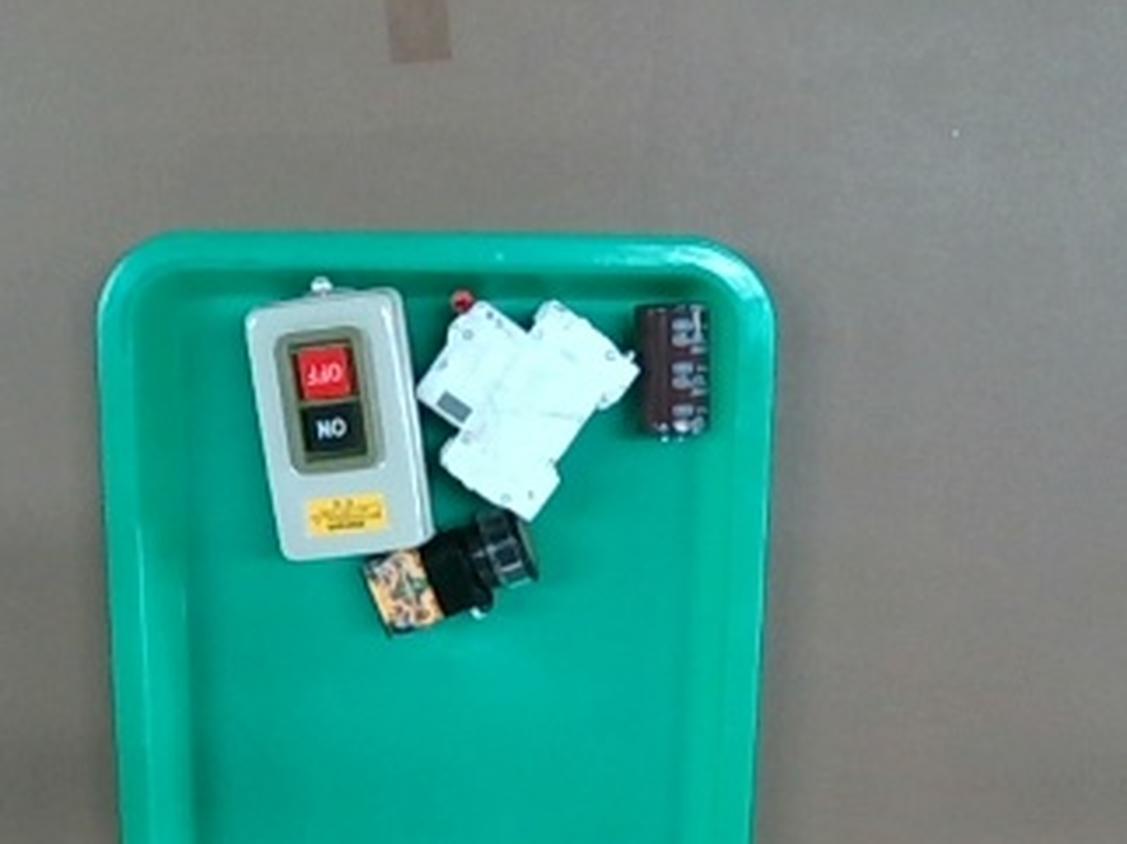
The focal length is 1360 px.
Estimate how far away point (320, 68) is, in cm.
52.9
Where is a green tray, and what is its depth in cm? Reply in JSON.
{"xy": [470, 821], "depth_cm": 59.7}
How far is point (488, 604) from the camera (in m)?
0.552
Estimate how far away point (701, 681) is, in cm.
57.4
